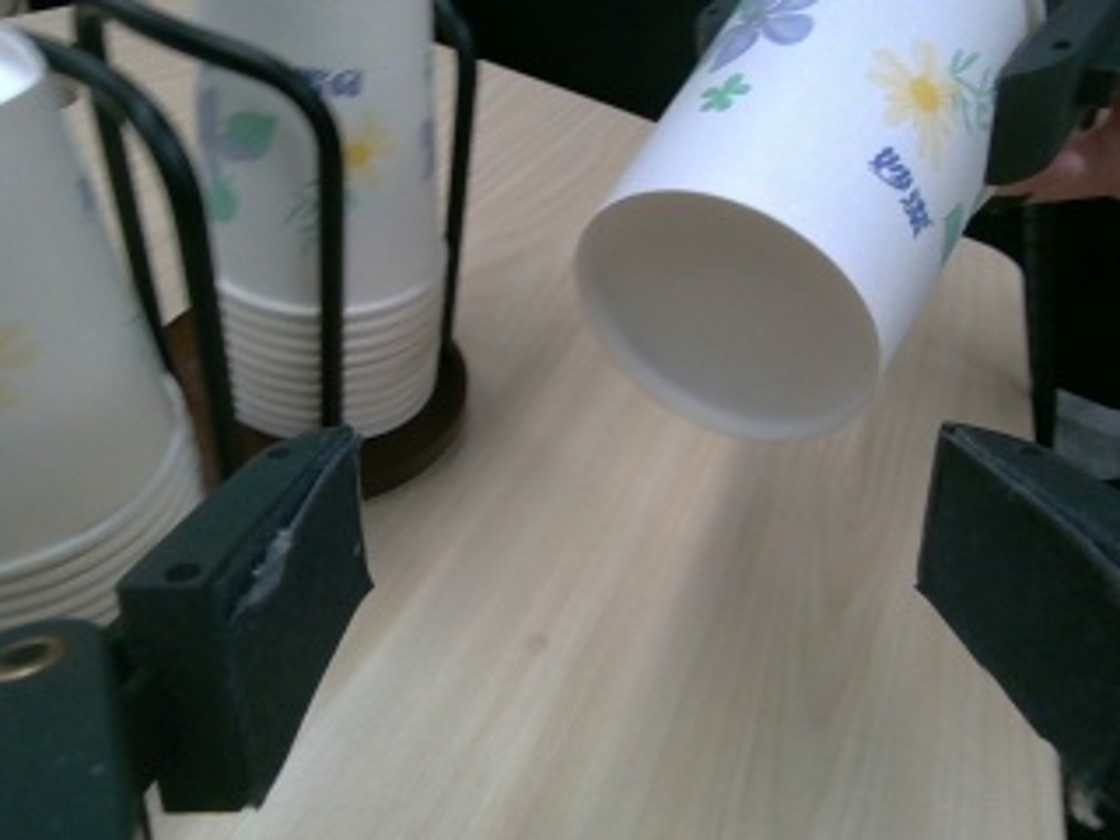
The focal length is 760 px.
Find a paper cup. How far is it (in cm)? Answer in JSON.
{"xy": [810, 211], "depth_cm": 10.8}
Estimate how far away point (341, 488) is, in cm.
9.1
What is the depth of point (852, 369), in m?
0.12
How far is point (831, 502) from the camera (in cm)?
28.2
